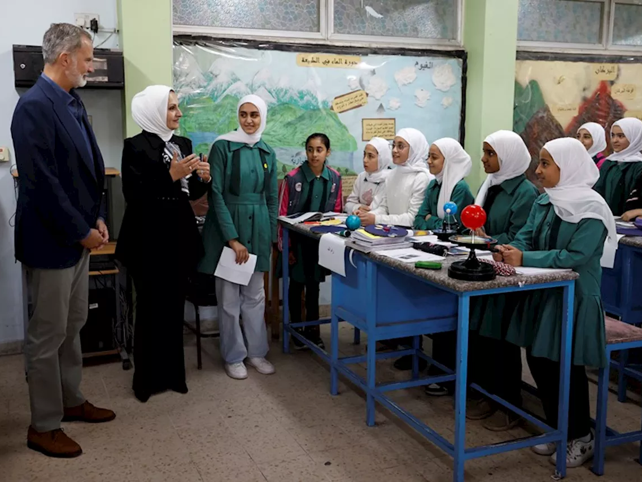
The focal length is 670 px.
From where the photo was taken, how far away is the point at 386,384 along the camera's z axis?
3354 mm

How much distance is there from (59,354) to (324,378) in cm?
143

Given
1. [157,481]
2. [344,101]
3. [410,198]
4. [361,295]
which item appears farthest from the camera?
[344,101]

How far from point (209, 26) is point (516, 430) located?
10.3ft

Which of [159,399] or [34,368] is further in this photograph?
[159,399]

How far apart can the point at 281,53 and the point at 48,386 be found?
2.72 metres

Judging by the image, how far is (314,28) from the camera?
15.5ft

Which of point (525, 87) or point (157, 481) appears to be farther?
point (525, 87)

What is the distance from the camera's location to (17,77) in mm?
3734

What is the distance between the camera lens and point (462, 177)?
3.55 m

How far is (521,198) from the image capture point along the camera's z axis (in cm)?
307

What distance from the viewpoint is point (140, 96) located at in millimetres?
3308

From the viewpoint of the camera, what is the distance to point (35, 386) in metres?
2.79

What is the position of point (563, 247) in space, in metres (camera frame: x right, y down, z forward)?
(0.97, 0.02, 2.65)

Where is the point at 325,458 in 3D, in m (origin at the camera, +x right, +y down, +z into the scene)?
(0.02, 0.92, 2.82)

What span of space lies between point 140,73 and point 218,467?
2.40 m

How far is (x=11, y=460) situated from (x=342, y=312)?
5.24 feet

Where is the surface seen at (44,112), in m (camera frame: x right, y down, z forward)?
(-1.08, -0.50, 2.63)

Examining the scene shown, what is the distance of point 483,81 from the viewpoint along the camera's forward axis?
492cm

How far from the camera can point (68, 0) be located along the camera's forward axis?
3.99 meters

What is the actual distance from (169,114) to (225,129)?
1191 millimetres

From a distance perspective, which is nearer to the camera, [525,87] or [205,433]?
[205,433]

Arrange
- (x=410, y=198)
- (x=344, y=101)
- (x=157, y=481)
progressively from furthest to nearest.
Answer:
(x=344, y=101)
(x=410, y=198)
(x=157, y=481)
